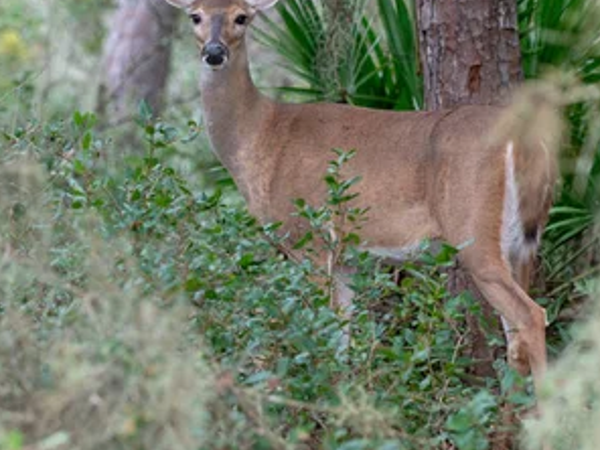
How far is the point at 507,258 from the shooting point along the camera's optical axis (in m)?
13.9

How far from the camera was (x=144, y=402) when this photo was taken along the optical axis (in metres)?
7.32

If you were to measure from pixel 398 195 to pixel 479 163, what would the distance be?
921mm

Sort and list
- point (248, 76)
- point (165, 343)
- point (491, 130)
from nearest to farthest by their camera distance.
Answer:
point (165, 343) → point (491, 130) → point (248, 76)

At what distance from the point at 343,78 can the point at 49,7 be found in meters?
10.7

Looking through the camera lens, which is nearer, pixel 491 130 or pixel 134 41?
pixel 491 130

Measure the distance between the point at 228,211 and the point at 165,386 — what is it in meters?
5.67

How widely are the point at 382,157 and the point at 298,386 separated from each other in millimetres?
4620

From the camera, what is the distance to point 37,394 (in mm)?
7318

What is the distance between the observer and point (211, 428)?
8.01 m

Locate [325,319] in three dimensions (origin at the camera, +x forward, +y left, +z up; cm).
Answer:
(1020, -9, -32)

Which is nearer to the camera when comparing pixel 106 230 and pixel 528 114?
pixel 106 230

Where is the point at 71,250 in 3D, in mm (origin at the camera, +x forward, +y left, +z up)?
(10605, 801, -89)

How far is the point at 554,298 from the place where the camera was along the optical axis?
1524 cm

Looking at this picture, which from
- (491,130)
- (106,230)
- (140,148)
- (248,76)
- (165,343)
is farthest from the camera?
(140,148)

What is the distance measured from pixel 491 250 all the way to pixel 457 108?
0.69m

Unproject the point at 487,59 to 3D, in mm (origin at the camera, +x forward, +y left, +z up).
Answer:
(13921, -865, 762)

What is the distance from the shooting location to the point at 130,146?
23844mm

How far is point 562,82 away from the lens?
14.6 meters

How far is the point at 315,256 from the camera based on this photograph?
1395cm

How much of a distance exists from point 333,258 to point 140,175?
2.81 ft

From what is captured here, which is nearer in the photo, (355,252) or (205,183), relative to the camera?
(355,252)

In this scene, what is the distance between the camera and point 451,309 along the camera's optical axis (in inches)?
430
